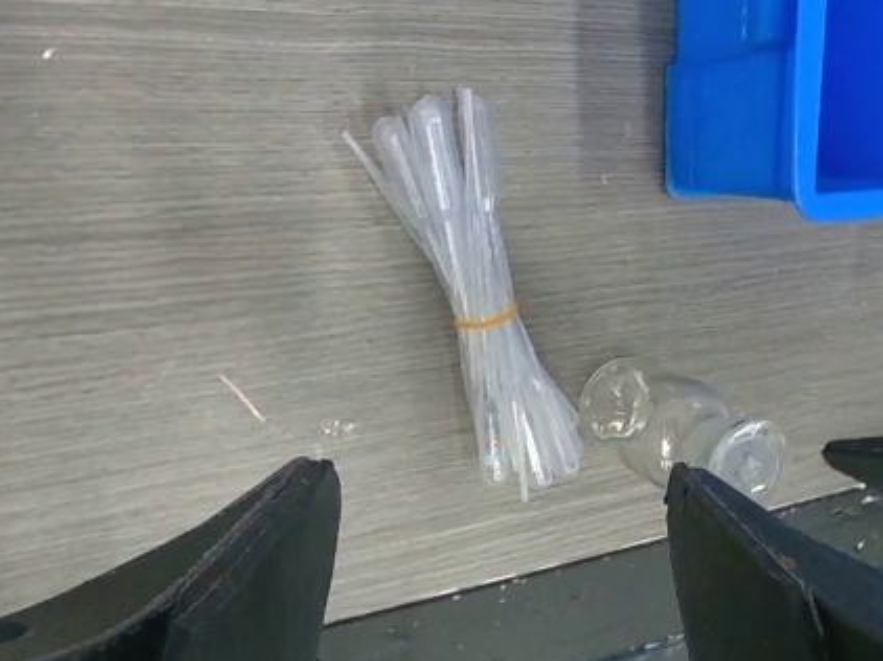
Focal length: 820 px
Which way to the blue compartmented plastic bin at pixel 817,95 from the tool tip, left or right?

right

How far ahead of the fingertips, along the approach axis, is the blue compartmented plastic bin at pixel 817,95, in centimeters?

16.7 centimeters

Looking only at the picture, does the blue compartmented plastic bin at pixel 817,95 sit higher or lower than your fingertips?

higher

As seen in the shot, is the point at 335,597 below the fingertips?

yes

